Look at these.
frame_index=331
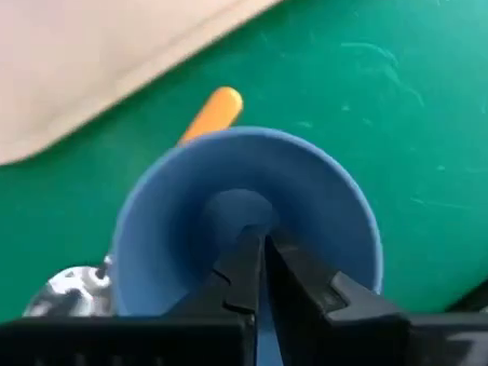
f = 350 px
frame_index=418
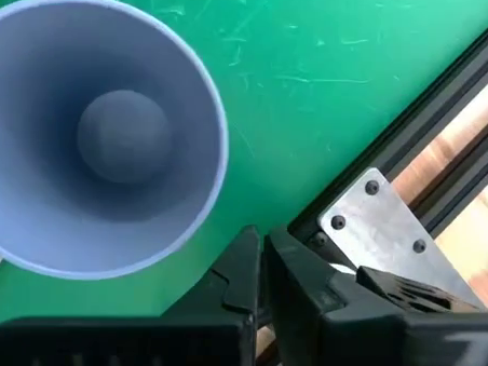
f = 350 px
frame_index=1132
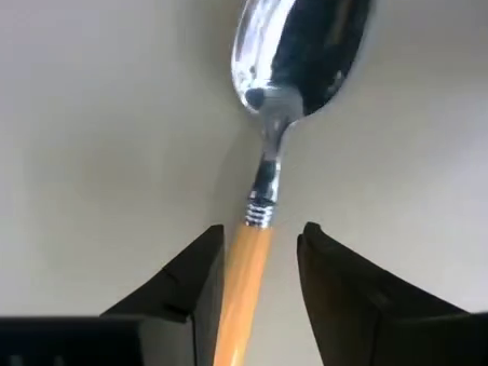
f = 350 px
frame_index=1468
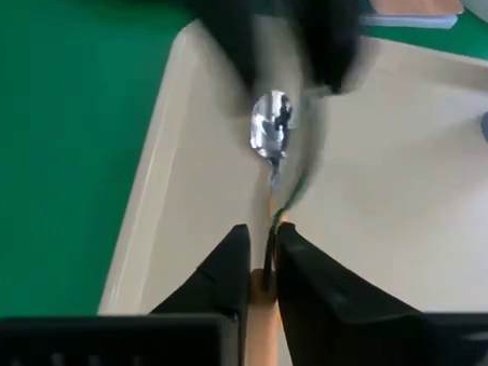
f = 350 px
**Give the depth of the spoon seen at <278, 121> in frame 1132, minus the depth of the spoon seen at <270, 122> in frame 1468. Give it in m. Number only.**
-0.168

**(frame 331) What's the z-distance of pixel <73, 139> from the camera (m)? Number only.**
0.204

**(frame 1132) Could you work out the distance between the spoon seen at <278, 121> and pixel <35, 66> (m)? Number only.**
0.082

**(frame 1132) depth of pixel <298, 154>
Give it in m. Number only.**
0.133

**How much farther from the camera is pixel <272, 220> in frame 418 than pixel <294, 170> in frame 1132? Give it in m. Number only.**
0.082

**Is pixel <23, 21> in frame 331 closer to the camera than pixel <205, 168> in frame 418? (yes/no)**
no

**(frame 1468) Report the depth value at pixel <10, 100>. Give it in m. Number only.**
0.283

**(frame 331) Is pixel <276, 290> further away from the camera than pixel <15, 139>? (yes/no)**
no

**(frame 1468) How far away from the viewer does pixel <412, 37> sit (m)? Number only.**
0.391

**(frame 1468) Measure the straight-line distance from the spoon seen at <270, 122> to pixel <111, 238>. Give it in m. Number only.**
0.154

